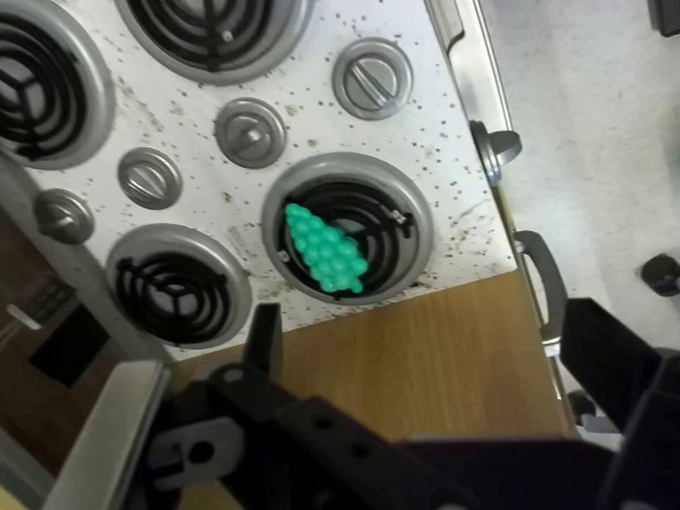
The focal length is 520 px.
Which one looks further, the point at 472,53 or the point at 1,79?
the point at 472,53

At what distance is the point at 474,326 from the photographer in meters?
0.375

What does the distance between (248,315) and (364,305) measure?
0.365 feet

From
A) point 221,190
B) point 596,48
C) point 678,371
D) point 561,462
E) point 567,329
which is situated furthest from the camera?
point 596,48

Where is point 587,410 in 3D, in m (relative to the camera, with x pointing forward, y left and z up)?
(1.049, -0.496, -0.312)

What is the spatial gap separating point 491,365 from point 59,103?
1.184 feet

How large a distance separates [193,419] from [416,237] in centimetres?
29.7

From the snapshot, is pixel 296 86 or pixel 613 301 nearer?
pixel 296 86

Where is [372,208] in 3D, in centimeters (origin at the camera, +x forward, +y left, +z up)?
(37.9, -2.3, 3.4)

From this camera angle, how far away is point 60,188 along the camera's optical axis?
43.6 centimetres

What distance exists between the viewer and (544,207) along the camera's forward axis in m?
1.012

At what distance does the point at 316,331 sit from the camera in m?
0.456

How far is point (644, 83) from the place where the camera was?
850 mm

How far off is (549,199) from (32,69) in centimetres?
88.4

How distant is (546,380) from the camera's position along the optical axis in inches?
12.51

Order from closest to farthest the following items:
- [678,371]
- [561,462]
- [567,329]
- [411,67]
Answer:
[561,462], [678,371], [567,329], [411,67]

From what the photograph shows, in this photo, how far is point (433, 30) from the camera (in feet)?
1.068

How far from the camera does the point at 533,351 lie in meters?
0.338

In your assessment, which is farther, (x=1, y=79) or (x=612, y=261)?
(x=612, y=261)

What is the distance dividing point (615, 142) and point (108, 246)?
84.2 centimetres

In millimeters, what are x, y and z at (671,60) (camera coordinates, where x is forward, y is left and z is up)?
(825, -520, 306)

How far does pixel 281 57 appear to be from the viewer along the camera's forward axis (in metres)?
0.342

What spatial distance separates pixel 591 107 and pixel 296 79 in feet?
2.334
